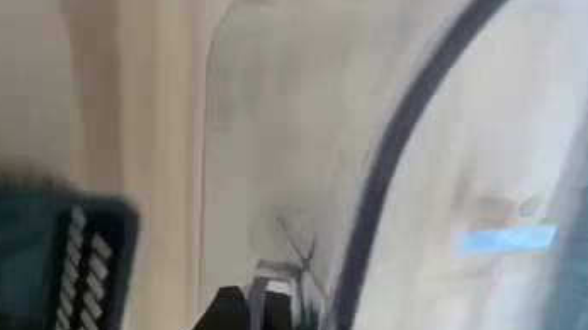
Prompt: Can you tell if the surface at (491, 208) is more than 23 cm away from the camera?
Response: yes

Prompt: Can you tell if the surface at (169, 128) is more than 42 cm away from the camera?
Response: no

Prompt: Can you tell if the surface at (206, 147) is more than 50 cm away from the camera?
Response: no

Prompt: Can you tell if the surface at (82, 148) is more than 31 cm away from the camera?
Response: no

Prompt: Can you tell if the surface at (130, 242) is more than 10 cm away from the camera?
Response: yes

